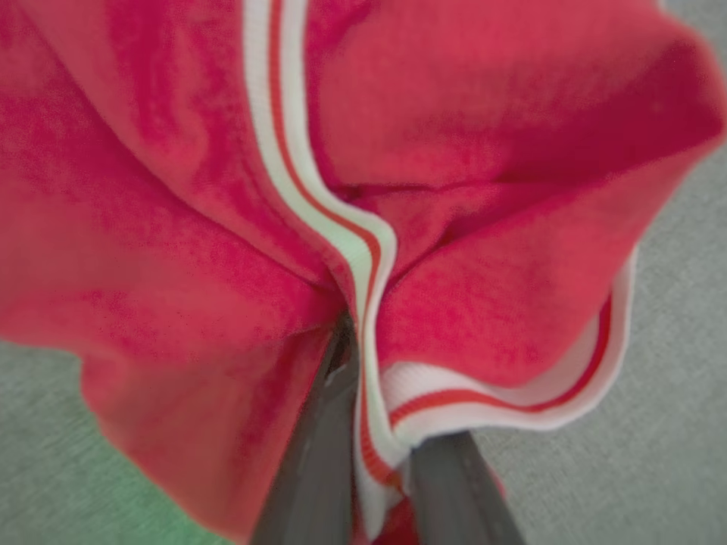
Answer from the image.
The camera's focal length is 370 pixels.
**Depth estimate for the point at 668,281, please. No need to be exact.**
11cm from the camera.

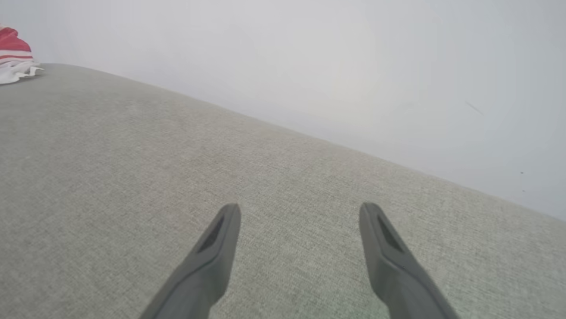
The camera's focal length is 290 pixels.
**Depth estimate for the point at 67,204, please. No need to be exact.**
21cm from the camera.

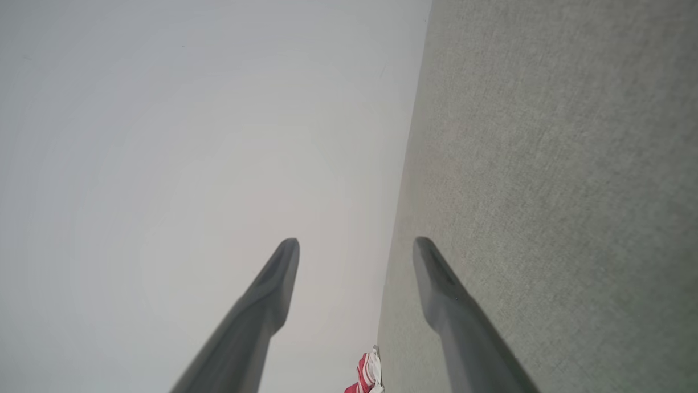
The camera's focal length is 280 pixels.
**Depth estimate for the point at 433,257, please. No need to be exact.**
9cm from the camera.

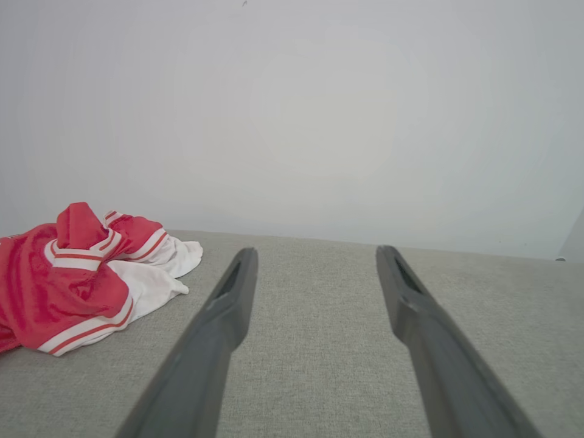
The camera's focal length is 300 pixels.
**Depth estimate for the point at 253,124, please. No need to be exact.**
53cm from the camera.

